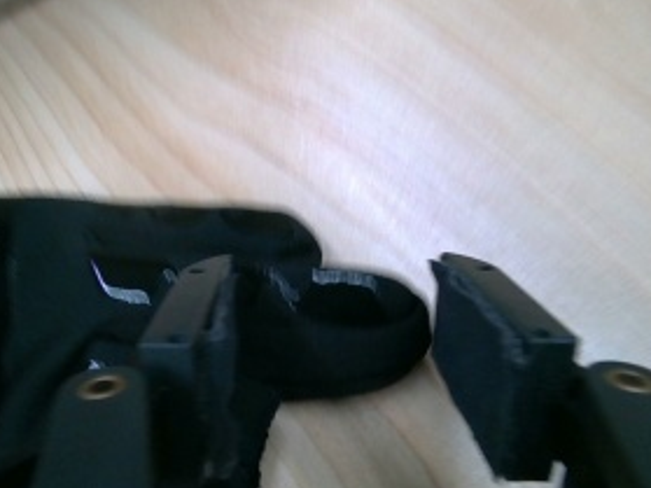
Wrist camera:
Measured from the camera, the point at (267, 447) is 11.1cm away.
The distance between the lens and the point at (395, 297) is 9.7cm.
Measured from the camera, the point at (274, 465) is 10.9cm away.
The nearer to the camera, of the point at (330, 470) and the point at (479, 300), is the point at (479, 300).
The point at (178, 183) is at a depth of 14.1cm.
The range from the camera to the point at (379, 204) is 13.5cm.
